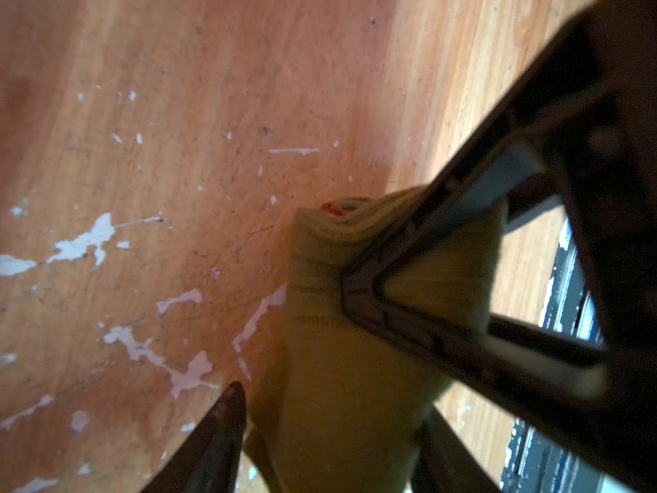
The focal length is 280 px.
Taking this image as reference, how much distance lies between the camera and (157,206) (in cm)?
9.1

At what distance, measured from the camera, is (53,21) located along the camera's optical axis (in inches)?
2.98

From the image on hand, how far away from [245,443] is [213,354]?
0.034m

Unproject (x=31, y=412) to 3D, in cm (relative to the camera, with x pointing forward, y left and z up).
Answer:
(8.4, 9.3, -4.8)

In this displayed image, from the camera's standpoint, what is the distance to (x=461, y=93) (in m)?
0.137

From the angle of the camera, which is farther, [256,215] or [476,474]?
[256,215]

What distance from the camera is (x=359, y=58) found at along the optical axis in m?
0.114

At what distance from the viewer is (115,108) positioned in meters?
0.084

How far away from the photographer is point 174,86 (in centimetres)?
8.9

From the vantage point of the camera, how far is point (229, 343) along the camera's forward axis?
0.106m

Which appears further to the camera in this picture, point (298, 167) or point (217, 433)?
point (298, 167)

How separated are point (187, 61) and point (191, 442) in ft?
0.350

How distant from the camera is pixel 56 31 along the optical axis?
0.076 m

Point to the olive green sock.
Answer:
[345,385]

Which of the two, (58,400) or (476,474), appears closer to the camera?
(476,474)

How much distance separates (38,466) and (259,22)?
15.7cm

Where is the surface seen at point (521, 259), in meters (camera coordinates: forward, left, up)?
(0.168, -0.114, -0.007)

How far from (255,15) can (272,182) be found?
5.6cm
